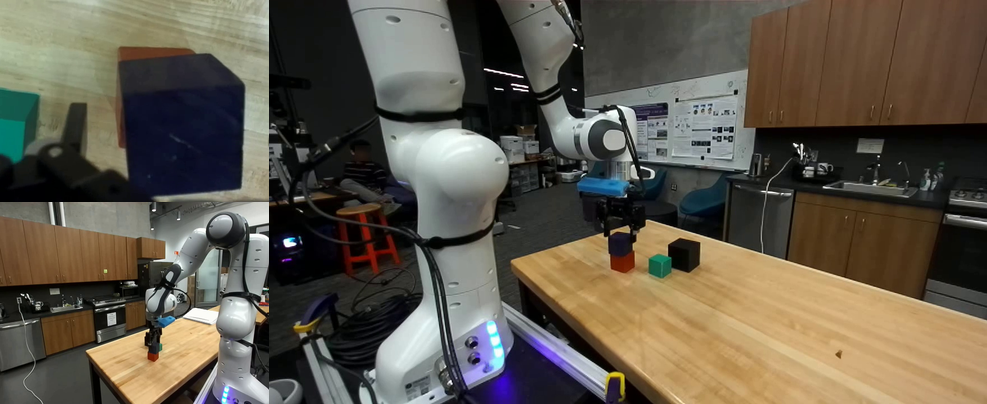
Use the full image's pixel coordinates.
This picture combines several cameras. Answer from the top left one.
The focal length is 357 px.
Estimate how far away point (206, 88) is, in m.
0.142
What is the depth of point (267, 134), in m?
0.260
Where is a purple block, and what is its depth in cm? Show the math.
Pixel: (183, 132)
Edges: (122, 126), (243, 122)
Size in pixels = √((243 − 122)² + (126 − 122)²) = 121 px
Actual size ≈ 4.9 cm
Depth = focal length × actual size / size in pixels = 357 × 4.9 / 121 = 14.5 cm
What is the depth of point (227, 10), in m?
0.232
